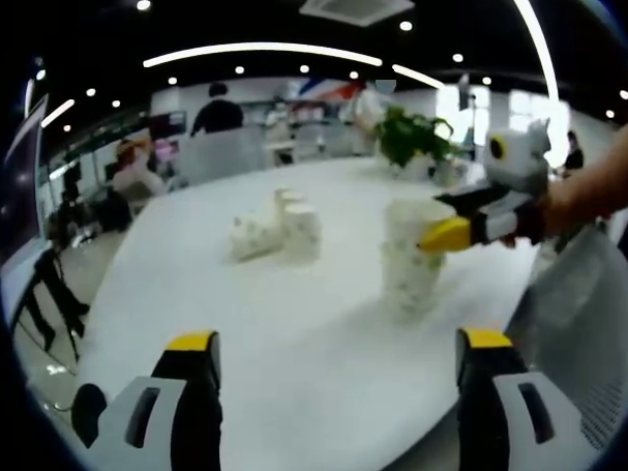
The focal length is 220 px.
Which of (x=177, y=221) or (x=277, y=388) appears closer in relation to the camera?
(x=277, y=388)

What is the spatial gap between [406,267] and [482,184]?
147mm

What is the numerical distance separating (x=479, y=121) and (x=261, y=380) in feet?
19.960

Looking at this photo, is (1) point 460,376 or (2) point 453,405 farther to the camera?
(2) point 453,405

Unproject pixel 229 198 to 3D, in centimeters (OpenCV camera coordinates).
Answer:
(-29.7, -12.9, 72.2)

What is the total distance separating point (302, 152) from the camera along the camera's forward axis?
2.868 metres

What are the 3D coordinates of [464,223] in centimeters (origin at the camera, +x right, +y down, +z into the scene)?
(12.6, -1.1, 15.5)

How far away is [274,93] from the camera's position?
4.495m

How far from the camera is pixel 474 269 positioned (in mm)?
290

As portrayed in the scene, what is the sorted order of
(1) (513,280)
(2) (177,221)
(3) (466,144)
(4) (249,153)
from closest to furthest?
1. (1) (513,280)
2. (2) (177,221)
3. (4) (249,153)
4. (3) (466,144)

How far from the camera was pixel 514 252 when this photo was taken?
315 millimetres

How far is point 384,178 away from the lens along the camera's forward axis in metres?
0.844

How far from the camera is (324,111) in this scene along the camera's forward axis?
5060mm

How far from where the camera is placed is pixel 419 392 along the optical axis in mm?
144

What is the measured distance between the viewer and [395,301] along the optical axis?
0.219 m

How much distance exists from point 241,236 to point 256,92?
535.6 centimetres

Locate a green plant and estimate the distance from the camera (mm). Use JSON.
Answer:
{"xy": [413, 138], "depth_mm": 705}

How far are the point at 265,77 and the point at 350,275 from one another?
5.634 m
